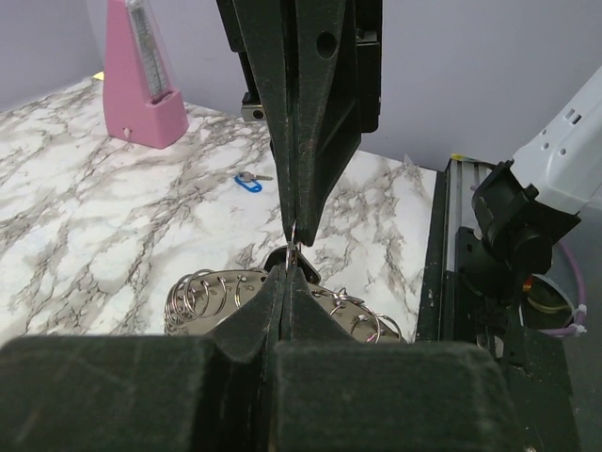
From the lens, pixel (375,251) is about 46.8 cm away.
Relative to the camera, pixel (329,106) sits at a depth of 17.4 cm.
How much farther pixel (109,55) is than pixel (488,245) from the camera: 13.8 cm.
